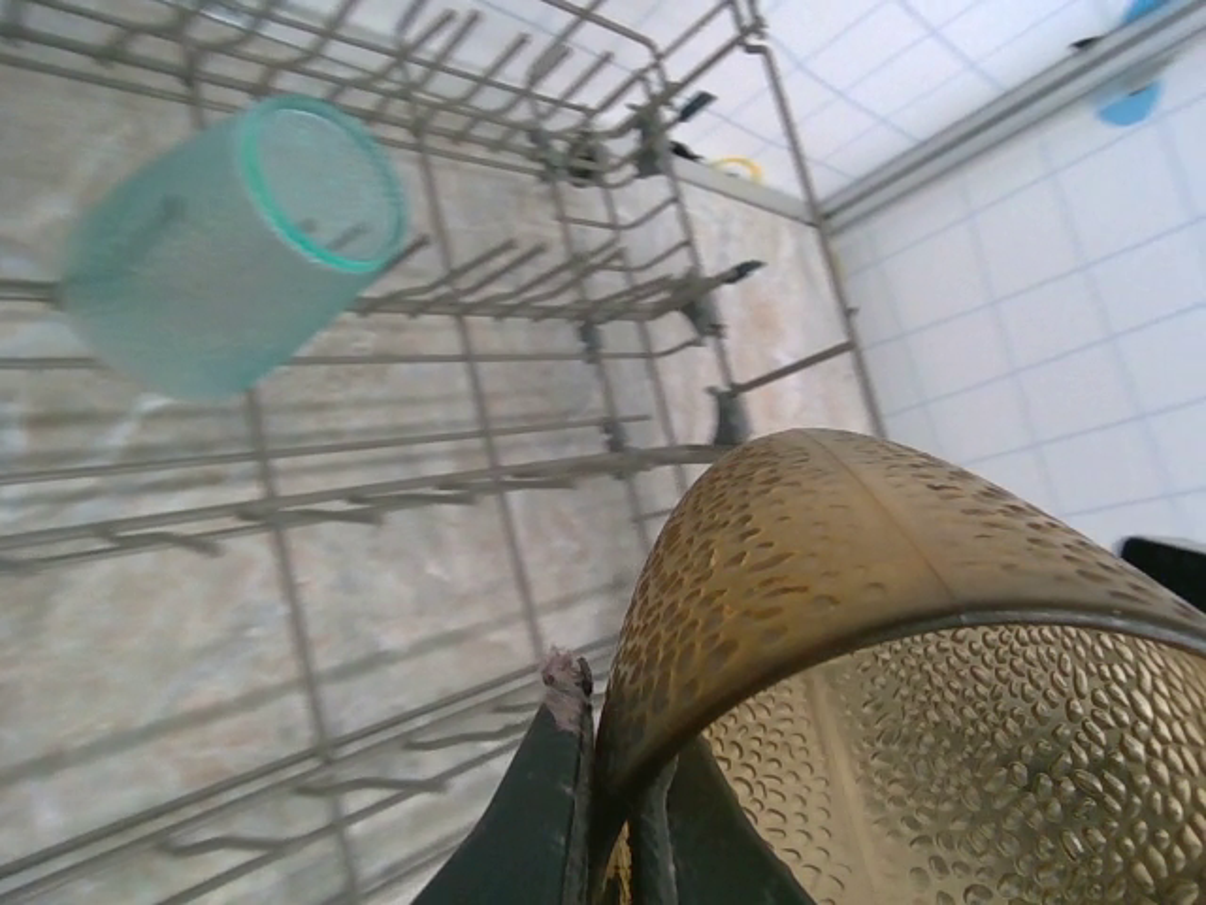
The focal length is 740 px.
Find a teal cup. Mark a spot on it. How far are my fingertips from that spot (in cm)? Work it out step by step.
Where the fingertips would meet: pixel (611, 710), depth ≈ 9.6 cm
Teal cup: pixel (240, 240), depth ≈ 19.6 cm
Ahead = object depth − fingertip depth = 19.6 − 9.6 = 10.0 cm
Right of the fingertips ≈ -9.8 cm
Down from the fingertips ≈ -9.0 cm
Total distance = √(ahead² + right² + down²) = √(10.0² + (-9.8)² + (-9.0)²) = 16.6 cm
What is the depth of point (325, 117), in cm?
22.1
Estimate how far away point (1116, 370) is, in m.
0.644
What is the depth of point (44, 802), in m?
0.246
